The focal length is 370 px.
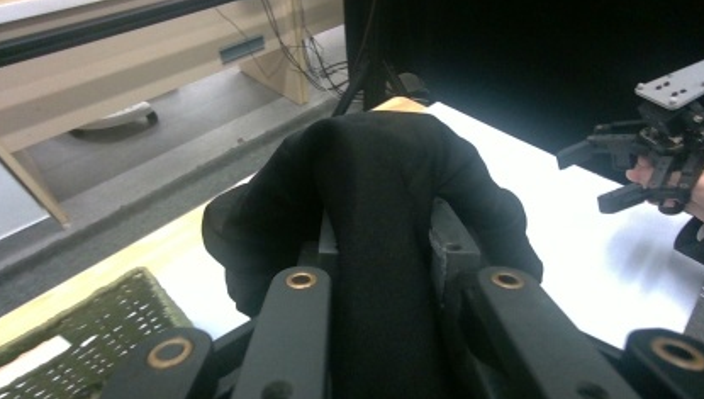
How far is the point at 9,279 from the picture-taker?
1275 millimetres

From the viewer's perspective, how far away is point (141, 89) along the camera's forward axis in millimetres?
1401

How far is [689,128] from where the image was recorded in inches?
14.20

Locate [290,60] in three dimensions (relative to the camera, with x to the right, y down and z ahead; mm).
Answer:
(-295, -674, 1779)

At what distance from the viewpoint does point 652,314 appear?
432 mm

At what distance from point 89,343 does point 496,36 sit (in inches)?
52.41

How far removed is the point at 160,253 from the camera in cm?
53.4

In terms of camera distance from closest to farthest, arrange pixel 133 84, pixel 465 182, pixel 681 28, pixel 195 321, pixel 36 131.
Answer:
pixel 465 182 → pixel 195 321 → pixel 681 28 → pixel 36 131 → pixel 133 84

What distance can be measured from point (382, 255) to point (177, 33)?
159.2 cm

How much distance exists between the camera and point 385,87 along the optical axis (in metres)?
1.758

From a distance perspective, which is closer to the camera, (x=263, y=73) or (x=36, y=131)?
(x=36, y=131)

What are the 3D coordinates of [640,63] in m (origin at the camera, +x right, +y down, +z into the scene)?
(0.760, -0.358, 0.960)

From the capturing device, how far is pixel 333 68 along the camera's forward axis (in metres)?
2.033

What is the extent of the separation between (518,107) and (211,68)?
48.25 inches

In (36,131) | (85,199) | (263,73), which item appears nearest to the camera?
(36,131)

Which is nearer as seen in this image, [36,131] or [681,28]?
[681,28]

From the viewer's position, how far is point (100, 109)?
4.398ft

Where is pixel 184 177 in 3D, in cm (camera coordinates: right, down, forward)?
(-73.8, -9.7, 161.6)

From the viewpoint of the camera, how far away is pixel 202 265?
1.639ft

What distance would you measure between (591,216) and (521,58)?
831 mm

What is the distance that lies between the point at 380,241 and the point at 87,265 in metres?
1.560

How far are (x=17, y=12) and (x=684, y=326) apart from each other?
1603mm

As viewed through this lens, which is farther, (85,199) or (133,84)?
(85,199)
